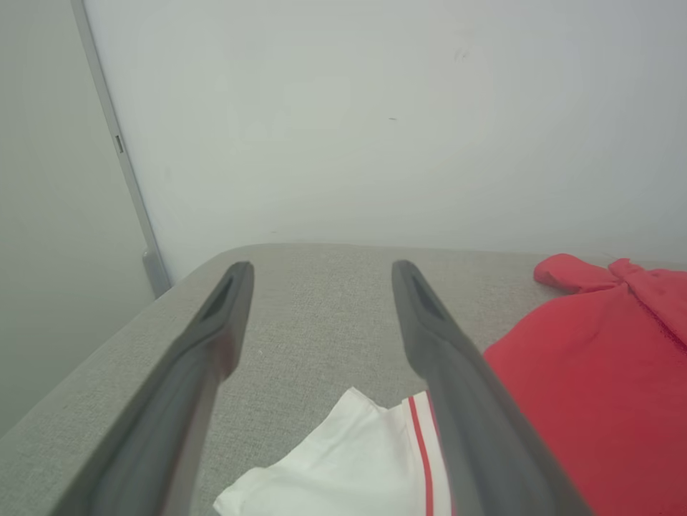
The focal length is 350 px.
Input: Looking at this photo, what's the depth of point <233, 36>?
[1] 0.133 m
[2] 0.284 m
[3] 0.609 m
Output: 3
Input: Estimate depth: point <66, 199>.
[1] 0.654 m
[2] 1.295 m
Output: 1
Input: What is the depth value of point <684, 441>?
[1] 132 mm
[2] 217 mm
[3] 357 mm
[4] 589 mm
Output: 2
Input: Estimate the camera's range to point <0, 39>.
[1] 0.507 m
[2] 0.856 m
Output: 1
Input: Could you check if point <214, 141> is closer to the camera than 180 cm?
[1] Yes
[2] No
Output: 1
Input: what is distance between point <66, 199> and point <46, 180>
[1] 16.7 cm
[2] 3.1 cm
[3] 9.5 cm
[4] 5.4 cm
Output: 4
